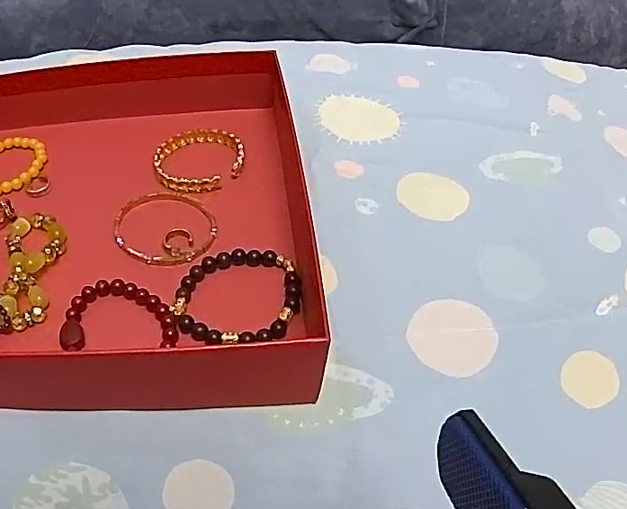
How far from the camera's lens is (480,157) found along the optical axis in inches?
15.03

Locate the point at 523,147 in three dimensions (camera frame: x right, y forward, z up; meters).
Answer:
(0.161, 0.397, 0.079)

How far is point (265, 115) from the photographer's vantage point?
39.4 cm

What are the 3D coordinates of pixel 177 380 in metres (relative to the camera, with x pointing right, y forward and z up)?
(-0.054, 0.216, -0.051)

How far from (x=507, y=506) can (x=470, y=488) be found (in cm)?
1.5

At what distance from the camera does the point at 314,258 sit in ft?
0.787

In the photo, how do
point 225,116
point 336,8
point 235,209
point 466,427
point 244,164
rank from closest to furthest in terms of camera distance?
point 466,427
point 235,209
point 244,164
point 225,116
point 336,8

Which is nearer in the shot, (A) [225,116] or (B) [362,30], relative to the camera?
(A) [225,116]

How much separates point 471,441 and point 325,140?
1.002 feet

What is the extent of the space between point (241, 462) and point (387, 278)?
12.6 cm

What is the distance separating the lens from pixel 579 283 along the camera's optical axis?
1.004 ft

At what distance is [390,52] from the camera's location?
0.484 metres

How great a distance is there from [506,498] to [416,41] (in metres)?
0.922

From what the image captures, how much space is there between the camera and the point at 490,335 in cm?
27.7

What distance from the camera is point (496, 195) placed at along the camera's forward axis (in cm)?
35.5

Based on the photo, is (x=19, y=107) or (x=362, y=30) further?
(x=362, y=30)

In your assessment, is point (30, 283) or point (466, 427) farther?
point (30, 283)

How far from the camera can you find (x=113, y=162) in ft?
1.150

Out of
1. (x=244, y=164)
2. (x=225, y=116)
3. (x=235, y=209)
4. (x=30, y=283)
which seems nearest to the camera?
(x=30, y=283)

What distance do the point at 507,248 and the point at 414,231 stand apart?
0.192 ft

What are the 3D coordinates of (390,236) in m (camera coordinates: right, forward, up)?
(0.045, 0.321, 0.011)

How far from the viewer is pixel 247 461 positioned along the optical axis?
223mm

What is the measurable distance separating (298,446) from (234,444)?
0.090ft
